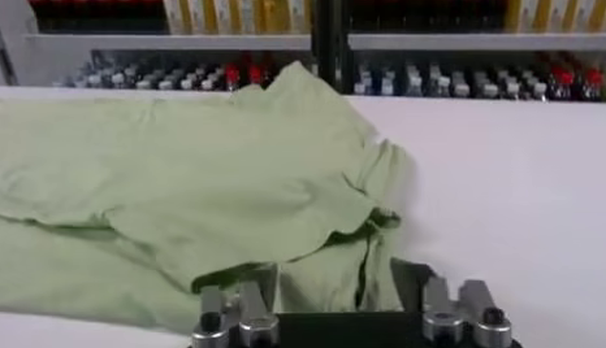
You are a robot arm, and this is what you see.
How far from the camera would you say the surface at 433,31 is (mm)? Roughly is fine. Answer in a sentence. The surface at 433,31 is at a depth of 1188 millimetres.
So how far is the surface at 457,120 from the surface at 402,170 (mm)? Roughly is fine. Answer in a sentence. The straight-line distance between the surface at 457,120 and the surface at 402,170 is 134 millimetres.
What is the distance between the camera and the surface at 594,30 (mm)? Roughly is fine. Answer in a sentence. The range from the camera to the surface at 594,30 is 1124 millimetres.
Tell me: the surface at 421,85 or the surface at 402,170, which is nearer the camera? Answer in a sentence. Of the surface at 421,85 and the surface at 402,170, the shallower in depth is the surface at 402,170.
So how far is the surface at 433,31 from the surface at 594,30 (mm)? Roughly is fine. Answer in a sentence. The straight-line distance between the surface at 433,31 and the surface at 594,30 is 432 millimetres.
